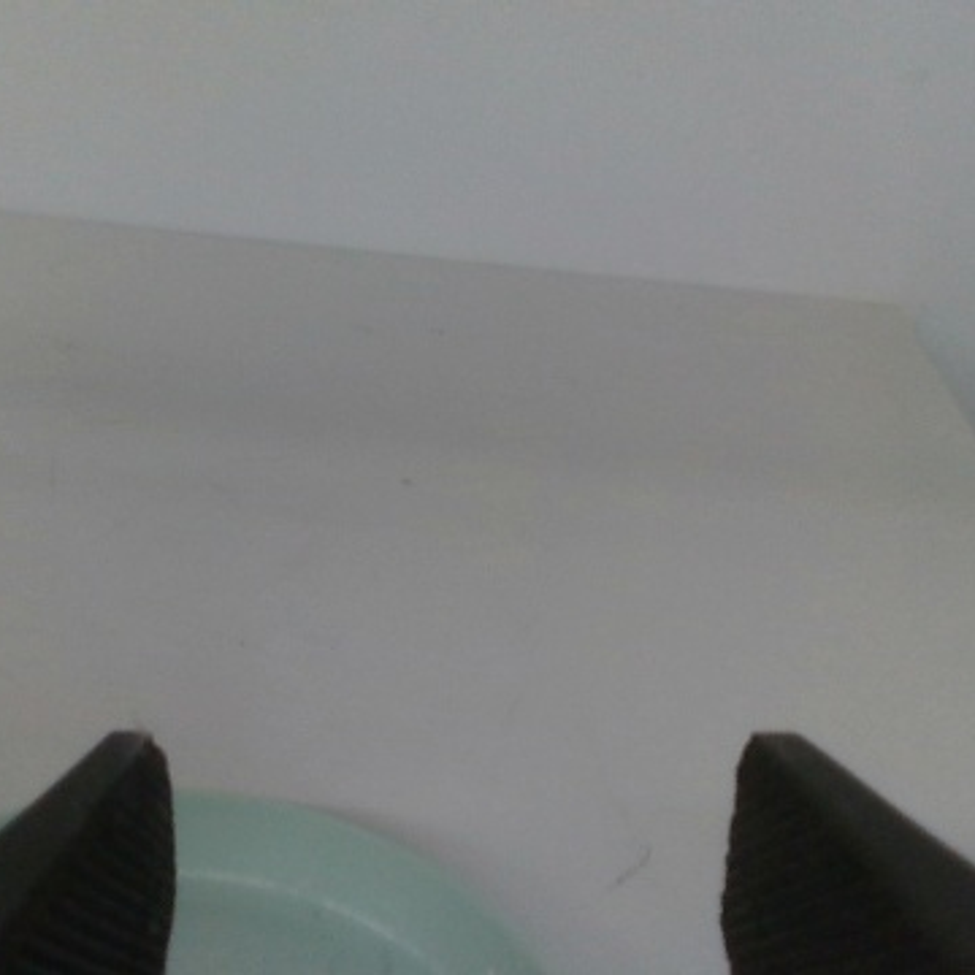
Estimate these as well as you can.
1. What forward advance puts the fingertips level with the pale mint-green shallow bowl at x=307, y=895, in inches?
5.1 inches
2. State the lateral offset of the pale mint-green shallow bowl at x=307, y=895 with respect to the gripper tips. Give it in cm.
Left: 2.7 centimeters
